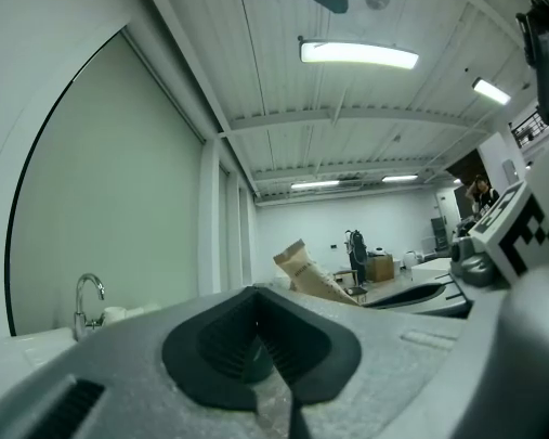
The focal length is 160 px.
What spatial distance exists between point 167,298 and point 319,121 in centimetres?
272.6

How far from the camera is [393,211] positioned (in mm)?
4833

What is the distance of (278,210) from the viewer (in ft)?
16.414

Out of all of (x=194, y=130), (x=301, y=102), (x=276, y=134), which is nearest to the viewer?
(x=194, y=130)

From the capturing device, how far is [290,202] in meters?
4.922

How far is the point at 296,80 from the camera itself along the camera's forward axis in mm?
1603

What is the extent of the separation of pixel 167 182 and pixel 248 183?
2838mm

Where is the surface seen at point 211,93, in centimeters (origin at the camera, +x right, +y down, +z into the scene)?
(-67.5, -140.8, 144.4)

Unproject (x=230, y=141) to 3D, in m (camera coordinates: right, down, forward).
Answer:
(-0.663, -1.194, 2.267)

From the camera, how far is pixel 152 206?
1.015 m

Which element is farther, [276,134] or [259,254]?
[259,254]

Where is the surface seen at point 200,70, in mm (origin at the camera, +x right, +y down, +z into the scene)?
(-702, -1488, 1161)

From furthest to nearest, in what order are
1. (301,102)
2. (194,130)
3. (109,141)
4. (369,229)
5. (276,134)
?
(369,229), (276,134), (301,102), (194,130), (109,141)

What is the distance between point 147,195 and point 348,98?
264.2 cm

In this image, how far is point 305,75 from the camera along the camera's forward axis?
1535 mm

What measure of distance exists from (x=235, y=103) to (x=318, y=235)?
4.093 metres

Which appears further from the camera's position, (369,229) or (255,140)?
(369,229)

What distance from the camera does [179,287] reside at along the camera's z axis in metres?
1.273

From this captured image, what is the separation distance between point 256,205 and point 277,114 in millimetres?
3152

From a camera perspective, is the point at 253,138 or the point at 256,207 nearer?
the point at 253,138

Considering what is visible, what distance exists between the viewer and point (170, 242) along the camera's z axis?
1.223 metres

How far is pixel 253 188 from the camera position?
401.3 centimetres

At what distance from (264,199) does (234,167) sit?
6.829ft
